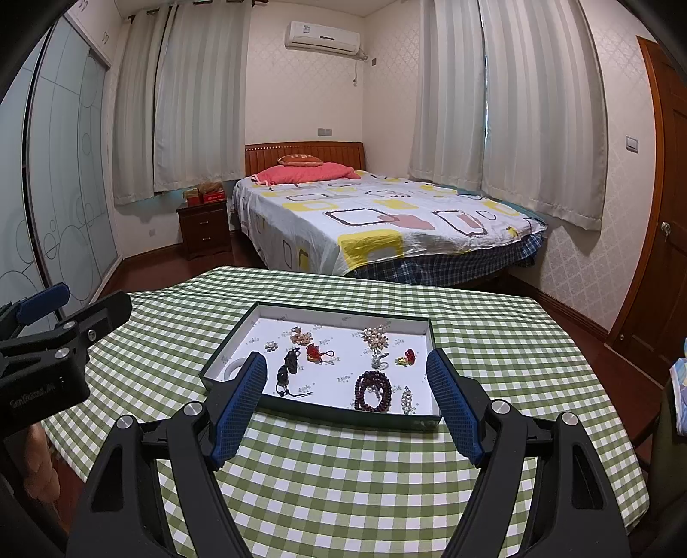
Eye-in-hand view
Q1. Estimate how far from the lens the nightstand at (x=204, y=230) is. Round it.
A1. The nightstand at (x=204, y=230) appears at a camera distance of 2.06 meters.

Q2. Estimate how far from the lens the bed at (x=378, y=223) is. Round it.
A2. The bed at (x=378, y=223) appears at a camera distance of 0.87 meters.

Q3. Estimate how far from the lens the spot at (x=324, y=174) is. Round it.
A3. The spot at (x=324, y=174) appears at a camera distance of 2.21 meters.

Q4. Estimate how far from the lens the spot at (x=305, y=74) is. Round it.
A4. The spot at (x=305, y=74) appears at a camera distance of 2.16 meters.

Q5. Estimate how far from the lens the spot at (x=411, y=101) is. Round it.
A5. The spot at (x=411, y=101) appears at a camera distance of 2.02 meters.

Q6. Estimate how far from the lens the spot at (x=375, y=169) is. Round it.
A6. The spot at (x=375, y=169) appears at a camera distance of 2.78 meters.

